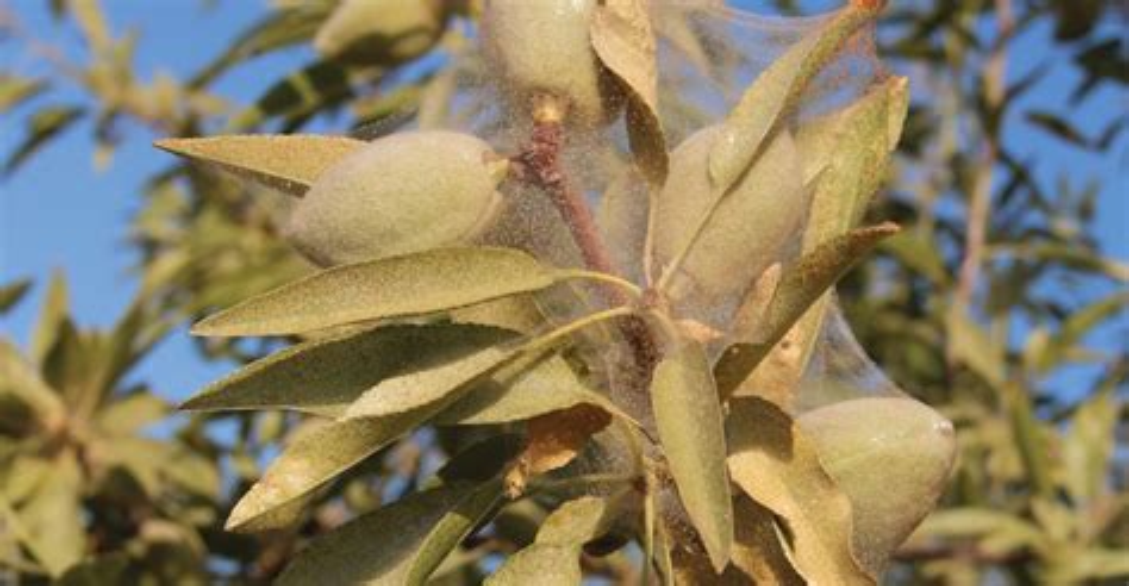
> How far into the scene is the leaf stem near [603, 279], counting from the camera? Answer in a sentence.
I'd estimate 39.6cm.
> distance from the brown stem near [577, 217] to the green almond fruit near [398, 198]? Tell me briefly.
Roughly 3.1cm in a straight line.
> How far is it from the leaf stem near [603, 279] over to point [353, 384]? Tell me briefly.
Roughly 4.3cm in a straight line.
> What is the depth value of the sunlit leaf near [384, 291]? Tell me briefly.
Depth: 37.4cm.
> Compute the depth of point [353, 384] in camera coordinates. Tell me briefly.
About 38.6cm from the camera.
> Has point [772, 425] got more than 50cm of space between it and the camera? Reply YES or NO.
NO.
> Work out how far point [541, 234] is from the sunlit leaf near [384, 291]. Tell me briefly.
About 4.7cm apart.
> Checking: how far is the brown stem near [577, 217] from my camera right now? Answer in a sentence.
The brown stem near [577, 217] sits about 40.2cm away.
